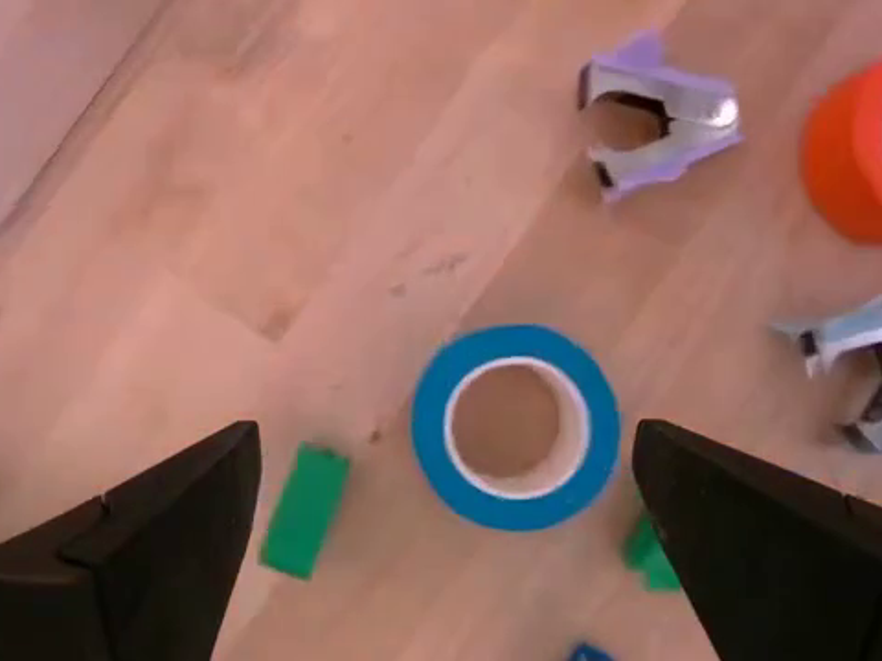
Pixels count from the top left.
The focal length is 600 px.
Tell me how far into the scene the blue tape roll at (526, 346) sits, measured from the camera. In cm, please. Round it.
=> The depth is 18 cm.
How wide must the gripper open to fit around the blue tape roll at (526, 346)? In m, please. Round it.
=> Somewhere near 0.06 m.
